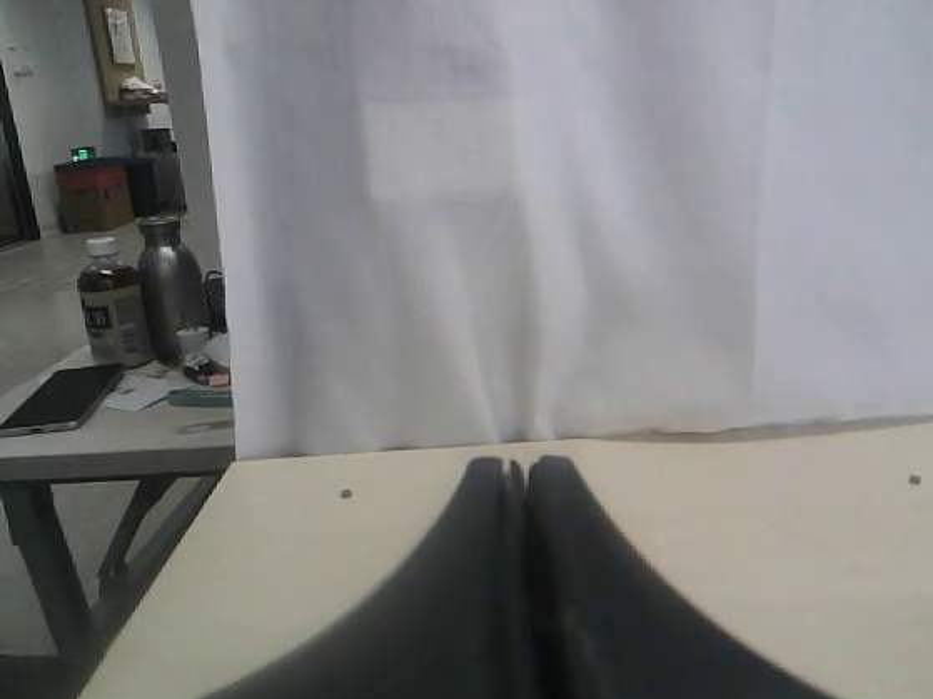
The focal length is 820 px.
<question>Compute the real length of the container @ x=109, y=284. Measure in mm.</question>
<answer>Somewhere around 161 mm.</answer>
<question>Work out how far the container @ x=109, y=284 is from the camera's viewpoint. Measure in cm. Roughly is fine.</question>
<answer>That's 103 cm.</answer>
